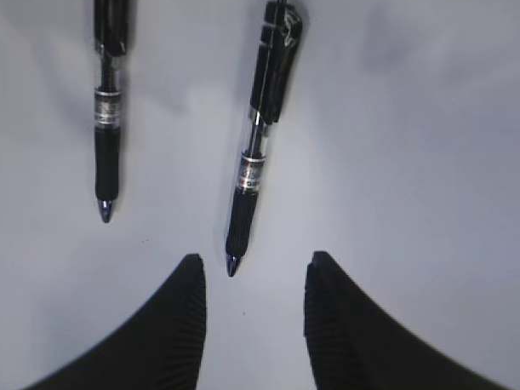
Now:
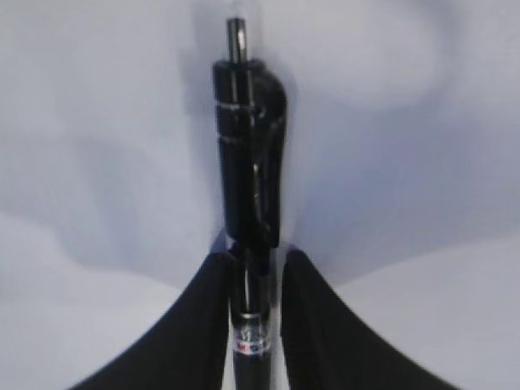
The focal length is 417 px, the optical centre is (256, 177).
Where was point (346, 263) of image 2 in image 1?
[380, 129]
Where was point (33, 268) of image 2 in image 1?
[180, 128]
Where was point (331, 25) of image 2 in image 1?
out of view
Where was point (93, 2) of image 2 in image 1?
out of view
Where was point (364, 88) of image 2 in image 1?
[396, 4]
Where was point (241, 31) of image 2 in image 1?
out of view
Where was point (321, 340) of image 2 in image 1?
on the gripper
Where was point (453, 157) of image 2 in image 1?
[451, 52]
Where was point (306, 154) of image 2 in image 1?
[358, 49]
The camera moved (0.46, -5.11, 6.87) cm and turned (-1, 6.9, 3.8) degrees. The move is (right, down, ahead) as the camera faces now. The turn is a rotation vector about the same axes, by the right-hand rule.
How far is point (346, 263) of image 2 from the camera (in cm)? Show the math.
In image 1: (380, 129)
Lens distortion: small
Corrected for the turn = (380, 129) rotated by (1, -6.9, -3.8) degrees = (324, 117)
Disparity in y = 117 − 263 = -146 px
Pixels from centre = 117 − 177 = -60 px
Depth = (focal length × move down − pixels from centre × move ahead) ÷ disparity = (417 × (-5.11) − (-60) × 6.87) ÷ (-146) = (-2130.87 − (-412.2)) ÷ (-146) = -1718.67 ÷ (-146) = 11.8 cm
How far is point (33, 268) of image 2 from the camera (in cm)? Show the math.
In image 1: (180, 128)
Lens distortion: small
Corrected for the turn = (180, 128) rotated by (1, -6.9, -3.8) degrees = (123, 126)
Disparity in y = 126 − 268 = -142 px
Pixels from centre = 126 − 177 = -51 px
Depth = (focal length × move down − pixels from centre × move ahead) ÷ disparity = (417 × (-5.11) − (-51) × 6.87) ÷ (-142) = (-2130.87 − (-350.37)) ÷ (-142) = -1780.5 ÷ (-142) = 12.5 cm
